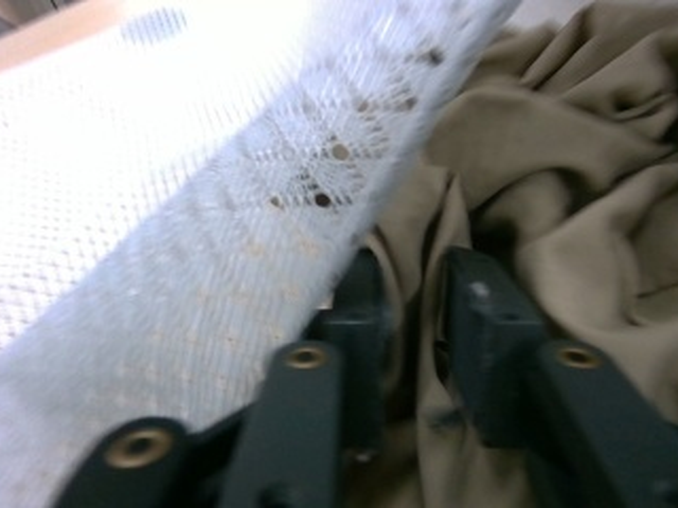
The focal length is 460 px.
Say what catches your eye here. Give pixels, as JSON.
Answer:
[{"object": "tan garment", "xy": [615, 244]}]

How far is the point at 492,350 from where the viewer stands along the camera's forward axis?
2.81 inches

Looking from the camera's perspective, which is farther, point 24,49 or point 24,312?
point 24,49

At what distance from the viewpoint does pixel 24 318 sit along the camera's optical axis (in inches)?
8.26

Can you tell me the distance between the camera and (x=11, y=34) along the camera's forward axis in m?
0.347

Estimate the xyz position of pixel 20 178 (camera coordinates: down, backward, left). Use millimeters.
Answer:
(-41, -263, 172)

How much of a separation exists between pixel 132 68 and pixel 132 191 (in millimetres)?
115

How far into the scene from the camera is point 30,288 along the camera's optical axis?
0.219 m

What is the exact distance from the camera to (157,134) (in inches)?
10.90

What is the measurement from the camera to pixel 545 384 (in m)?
0.061

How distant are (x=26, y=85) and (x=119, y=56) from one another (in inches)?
2.34

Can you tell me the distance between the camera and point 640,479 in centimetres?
4.3

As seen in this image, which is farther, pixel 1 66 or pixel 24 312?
pixel 1 66

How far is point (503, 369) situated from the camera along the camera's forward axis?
7.1cm

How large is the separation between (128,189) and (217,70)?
10.9 cm

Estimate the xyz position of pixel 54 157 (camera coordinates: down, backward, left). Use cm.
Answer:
(-5.4, -27.1, 16.0)

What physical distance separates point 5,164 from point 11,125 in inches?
1.31

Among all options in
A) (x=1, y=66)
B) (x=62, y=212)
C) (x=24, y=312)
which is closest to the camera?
(x=24, y=312)
